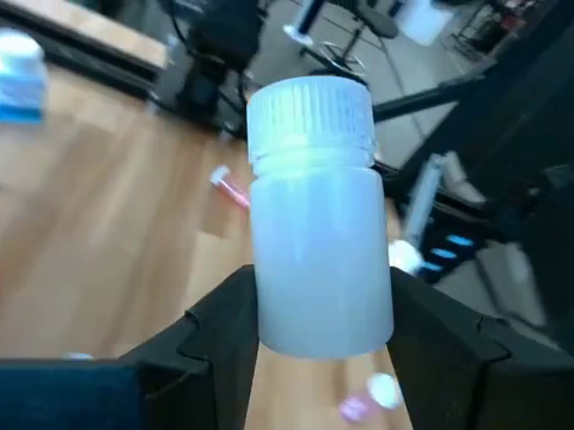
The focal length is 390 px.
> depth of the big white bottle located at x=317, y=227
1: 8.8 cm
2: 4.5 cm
1
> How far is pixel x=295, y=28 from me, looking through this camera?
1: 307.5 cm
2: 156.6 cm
1
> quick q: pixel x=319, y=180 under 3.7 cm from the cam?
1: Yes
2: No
2
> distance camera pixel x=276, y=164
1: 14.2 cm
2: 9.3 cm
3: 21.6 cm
2
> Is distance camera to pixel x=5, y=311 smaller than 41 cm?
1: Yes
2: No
1
